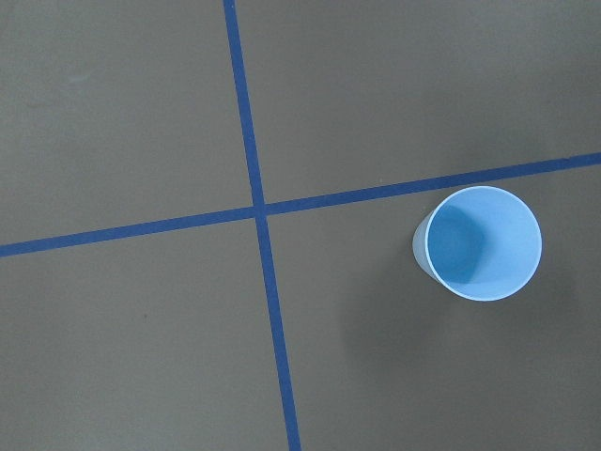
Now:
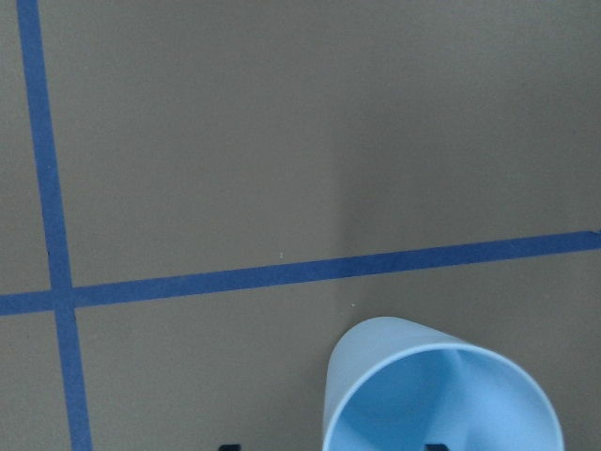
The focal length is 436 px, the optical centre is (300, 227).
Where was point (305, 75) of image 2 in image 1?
[389, 80]
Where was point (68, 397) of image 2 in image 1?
[263, 267]
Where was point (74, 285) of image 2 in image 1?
[266, 202]
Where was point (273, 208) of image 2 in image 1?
[375, 154]
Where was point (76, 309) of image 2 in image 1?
[267, 216]
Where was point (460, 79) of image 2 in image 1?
[477, 76]
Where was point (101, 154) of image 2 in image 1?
[279, 130]
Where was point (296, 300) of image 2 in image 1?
[391, 206]
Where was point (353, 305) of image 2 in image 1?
[424, 208]
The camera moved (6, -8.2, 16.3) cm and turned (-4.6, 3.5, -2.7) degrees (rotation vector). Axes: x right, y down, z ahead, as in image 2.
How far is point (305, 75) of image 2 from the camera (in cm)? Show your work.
Same point in image 1: (389, 80)
Lens distortion: small
Corrected for the turn = (389, 80) rotated by (4.6, -3.5, 2.7) degrees = (372, 46)
Disparity in x = 372 - 305 = 67 px
Pixels from centre = 372 - 300 = 72 px
Depth = (focal length * move right - pixels from centre * move ahead) / disparity = (436 * 6 - 72 * 16.3) / 67 = (2616 - 1173.6) / 67 = 1442.4 / 67 = 21.5 cm
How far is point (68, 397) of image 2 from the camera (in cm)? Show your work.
Same point in image 1: (263, 267)
Lens distortion: small
Corrected for the turn = (263, 267) rotated by (4.6, -3.5, 2.7) degrees = (235, 230)
Disparity in x = 235 - 68 = 167 px
Pixels from centre = 235 - 300 = -65 px
Depth = (focal length * move right - pixels from centre * move ahead) / disparity = (436 * 6 - (-65) * 16.3) / 167 = (2616 - (-1059.5)) / 167 = 3675.5 / 167 = 22.0 cm
